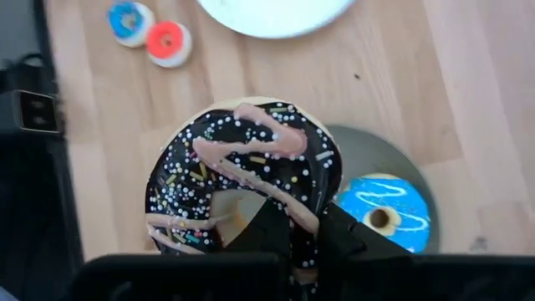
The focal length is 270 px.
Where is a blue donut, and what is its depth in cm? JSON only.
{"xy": [378, 191], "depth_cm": 23.6}
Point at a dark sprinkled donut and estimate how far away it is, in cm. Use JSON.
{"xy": [255, 146], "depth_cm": 8.5}
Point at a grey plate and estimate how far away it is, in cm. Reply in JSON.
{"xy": [370, 155], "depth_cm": 26.6}
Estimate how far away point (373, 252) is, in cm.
5.8
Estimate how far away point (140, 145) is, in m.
0.301
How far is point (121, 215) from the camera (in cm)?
30.0
